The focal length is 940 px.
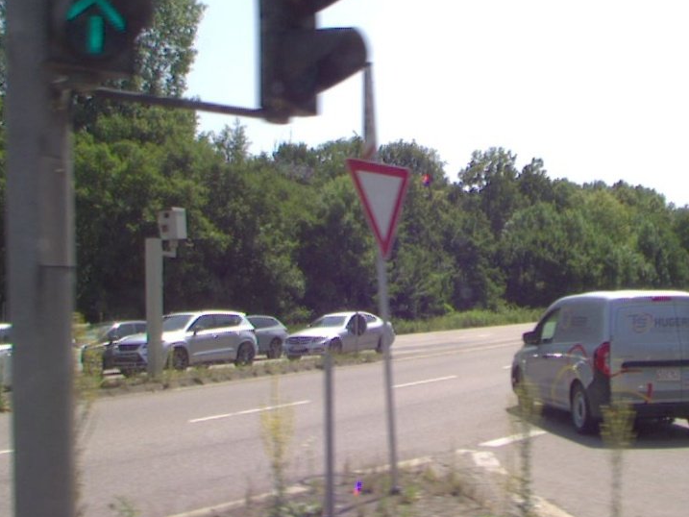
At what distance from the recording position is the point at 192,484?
844 centimetres

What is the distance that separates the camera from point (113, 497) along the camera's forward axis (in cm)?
808

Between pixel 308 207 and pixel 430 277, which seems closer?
pixel 308 207

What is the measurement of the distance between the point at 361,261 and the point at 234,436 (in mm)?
45125

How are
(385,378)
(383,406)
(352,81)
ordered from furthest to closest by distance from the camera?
(385,378)
(383,406)
(352,81)

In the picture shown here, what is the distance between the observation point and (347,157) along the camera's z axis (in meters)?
6.90

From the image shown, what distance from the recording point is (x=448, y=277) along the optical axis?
68396mm

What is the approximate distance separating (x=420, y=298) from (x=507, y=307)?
1229 cm

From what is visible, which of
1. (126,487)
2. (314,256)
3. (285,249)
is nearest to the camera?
(126,487)

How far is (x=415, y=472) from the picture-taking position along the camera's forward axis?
8.06 metres

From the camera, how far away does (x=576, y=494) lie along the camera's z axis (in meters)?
7.93

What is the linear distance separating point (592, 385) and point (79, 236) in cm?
864

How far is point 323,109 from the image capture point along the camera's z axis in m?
4.52

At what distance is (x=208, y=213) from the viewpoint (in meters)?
48.0

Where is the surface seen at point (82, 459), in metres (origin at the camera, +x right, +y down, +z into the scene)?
(-1.17, 0.86, 4.21)

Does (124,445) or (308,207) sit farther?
(308,207)

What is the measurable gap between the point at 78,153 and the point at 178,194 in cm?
4021

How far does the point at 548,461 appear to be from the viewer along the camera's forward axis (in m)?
9.69

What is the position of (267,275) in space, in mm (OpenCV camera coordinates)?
(-3883, 874, 48093)

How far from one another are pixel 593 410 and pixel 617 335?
106cm

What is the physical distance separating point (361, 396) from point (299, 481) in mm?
8667

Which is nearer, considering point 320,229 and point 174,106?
point 174,106

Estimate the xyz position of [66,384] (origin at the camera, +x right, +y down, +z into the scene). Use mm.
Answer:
(-1201, 530, 4119)
